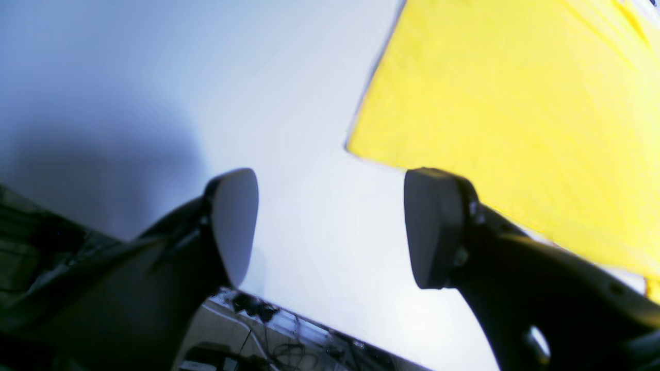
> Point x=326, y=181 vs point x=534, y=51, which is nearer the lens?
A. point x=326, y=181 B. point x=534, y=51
A. point x=326, y=181
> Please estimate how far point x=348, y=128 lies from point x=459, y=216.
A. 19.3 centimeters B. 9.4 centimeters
A. 19.3 centimeters
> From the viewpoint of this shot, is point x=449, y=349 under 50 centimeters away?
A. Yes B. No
A. Yes
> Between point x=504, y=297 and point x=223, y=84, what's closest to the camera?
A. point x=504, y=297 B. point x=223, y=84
A. point x=504, y=297
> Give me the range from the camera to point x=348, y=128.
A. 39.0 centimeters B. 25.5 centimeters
B. 25.5 centimeters
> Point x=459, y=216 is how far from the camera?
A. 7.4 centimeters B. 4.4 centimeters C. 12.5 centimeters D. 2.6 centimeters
A. 7.4 centimeters
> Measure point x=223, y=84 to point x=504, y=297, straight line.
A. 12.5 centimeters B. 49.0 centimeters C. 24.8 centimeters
C. 24.8 centimeters
